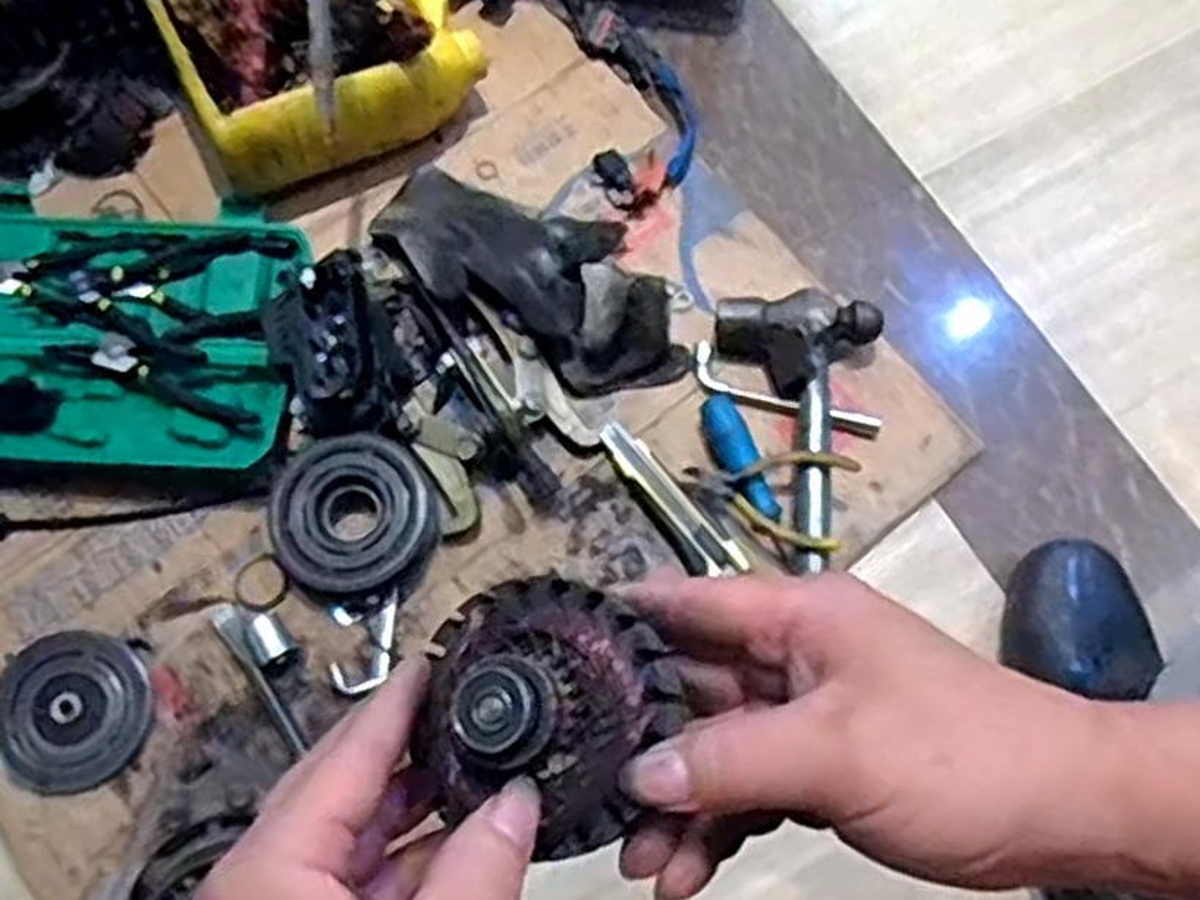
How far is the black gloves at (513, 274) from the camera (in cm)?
83.0
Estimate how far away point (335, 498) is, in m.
0.75
